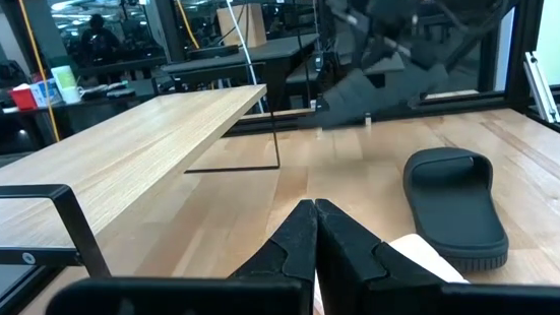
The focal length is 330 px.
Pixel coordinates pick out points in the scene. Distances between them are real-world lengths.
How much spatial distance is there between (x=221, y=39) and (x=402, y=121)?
36.05 inches

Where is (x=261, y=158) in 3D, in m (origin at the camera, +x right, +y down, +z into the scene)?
(-0.035, 0.001, 0.637)

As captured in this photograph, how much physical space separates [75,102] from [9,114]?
1.539ft

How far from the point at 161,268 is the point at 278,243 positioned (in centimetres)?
35.1

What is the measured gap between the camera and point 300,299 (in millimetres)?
35

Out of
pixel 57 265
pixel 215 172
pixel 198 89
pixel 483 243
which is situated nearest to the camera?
pixel 57 265

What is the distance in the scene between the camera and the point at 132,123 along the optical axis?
0.42m

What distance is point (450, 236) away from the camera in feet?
1.06

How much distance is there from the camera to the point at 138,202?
0.22 m

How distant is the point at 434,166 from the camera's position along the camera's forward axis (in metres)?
0.43

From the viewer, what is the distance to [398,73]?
1.590ft

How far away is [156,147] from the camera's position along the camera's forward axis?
314mm

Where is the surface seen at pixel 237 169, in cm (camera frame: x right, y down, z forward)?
(-7.8, 2.2, 60.8)

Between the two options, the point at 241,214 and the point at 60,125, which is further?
the point at 60,125

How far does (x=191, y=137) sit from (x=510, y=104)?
0.68 metres

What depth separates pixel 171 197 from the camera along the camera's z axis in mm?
545

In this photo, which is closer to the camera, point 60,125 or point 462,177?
point 462,177

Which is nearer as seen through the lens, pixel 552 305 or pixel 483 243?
pixel 552 305

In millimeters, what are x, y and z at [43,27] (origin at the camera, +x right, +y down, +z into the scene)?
(-2226, -1218, 3086)

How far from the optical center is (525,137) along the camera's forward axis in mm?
546

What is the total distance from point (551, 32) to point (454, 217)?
0.59m

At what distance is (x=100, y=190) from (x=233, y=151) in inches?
17.86

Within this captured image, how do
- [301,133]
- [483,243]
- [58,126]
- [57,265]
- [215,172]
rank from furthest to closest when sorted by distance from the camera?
[58,126], [301,133], [215,172], [483,243], [57,265]
